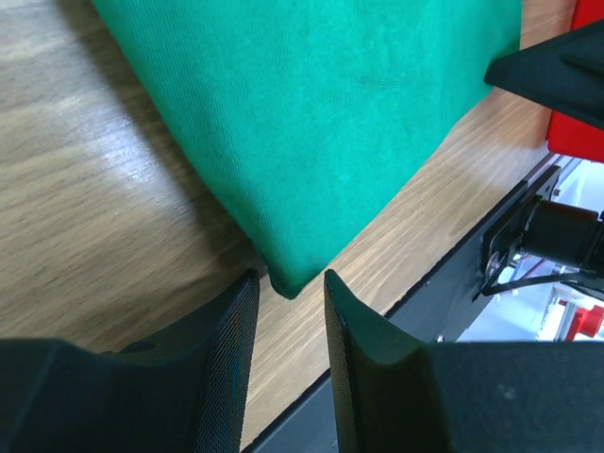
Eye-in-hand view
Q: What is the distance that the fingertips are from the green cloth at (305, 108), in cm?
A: 6.6
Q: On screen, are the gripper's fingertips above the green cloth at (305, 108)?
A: no
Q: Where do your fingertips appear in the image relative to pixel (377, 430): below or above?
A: above
